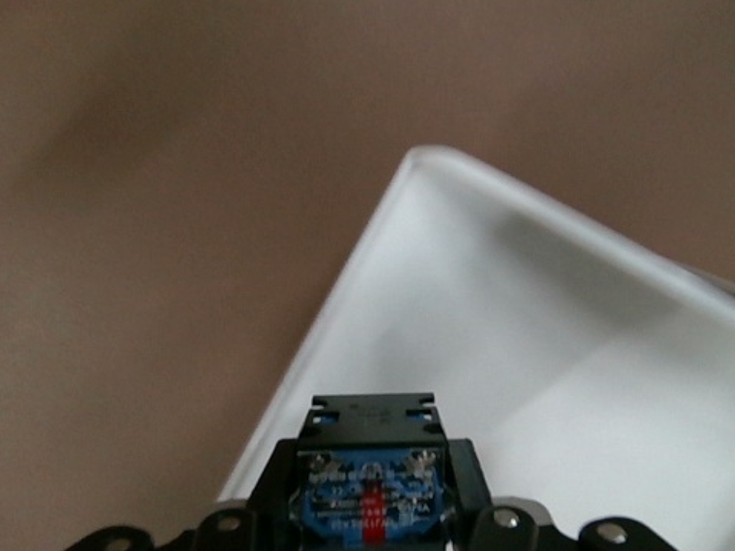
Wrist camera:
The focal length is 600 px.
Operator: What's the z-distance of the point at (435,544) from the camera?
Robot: 5.2 inches
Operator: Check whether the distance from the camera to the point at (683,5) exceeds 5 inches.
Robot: yes
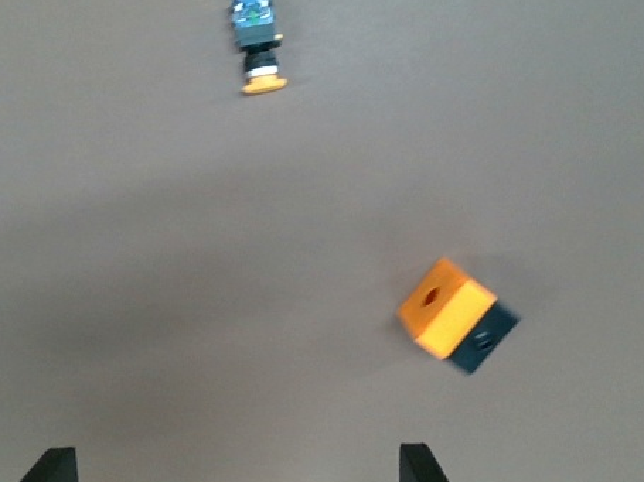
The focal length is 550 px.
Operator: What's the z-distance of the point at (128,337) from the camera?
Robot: 21.4 inches
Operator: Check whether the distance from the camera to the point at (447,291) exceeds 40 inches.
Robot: no
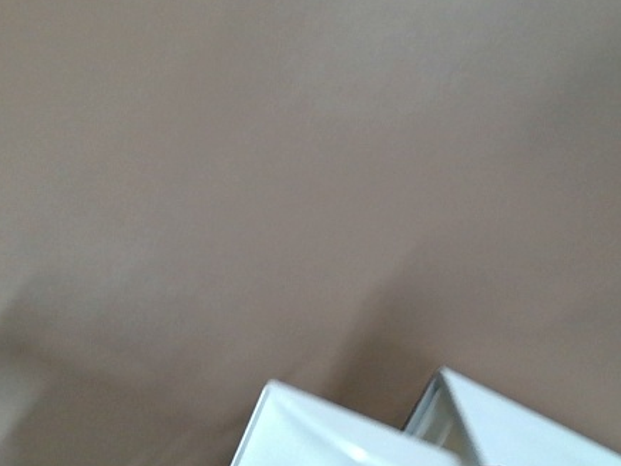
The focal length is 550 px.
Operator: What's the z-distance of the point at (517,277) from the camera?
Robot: 20.0 inches
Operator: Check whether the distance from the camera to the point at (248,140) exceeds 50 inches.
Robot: no
